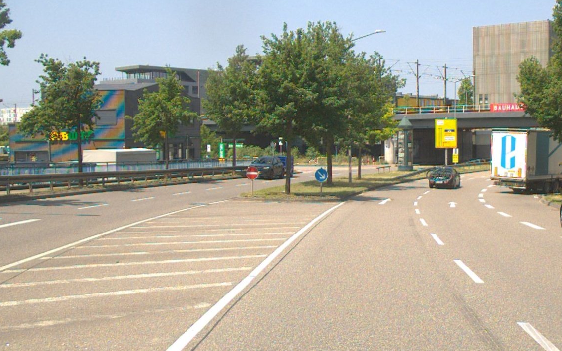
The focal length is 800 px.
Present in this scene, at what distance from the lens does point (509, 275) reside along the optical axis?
1190 cm

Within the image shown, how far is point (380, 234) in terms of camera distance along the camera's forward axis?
19.3m

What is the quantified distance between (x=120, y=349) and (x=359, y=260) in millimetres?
7399

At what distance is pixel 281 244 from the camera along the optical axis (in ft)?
54.1

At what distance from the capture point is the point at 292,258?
14.0 meters

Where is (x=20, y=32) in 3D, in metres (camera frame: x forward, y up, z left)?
(26.97, 4.43, 8.44)

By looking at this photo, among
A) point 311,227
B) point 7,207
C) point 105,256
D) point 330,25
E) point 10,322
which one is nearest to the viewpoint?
point 10,322

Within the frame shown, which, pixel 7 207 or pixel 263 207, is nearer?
pixel 7 207

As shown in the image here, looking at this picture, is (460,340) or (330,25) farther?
(330,25)

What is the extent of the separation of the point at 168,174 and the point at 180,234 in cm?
3193

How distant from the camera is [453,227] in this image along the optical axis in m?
21.9

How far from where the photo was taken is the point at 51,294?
979cm

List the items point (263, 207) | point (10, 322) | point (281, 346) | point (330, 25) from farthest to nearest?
point (330, 25) > point (263, 207) > point (10, 322) > point (281, 346)

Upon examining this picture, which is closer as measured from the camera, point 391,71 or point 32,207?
point 32,207

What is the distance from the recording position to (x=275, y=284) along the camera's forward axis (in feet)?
35.6

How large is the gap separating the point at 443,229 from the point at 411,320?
42.8ft

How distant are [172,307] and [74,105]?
3098 cm

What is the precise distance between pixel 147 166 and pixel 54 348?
48782 millimetres

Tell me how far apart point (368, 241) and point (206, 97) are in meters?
45.5

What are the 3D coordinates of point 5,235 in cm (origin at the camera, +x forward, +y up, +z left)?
(1725, -119, 569)

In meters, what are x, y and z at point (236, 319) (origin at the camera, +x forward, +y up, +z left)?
(8.21, -1.39, 0.44)

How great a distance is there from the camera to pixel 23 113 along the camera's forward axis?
38.4 m

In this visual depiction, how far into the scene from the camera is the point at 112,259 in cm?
1335
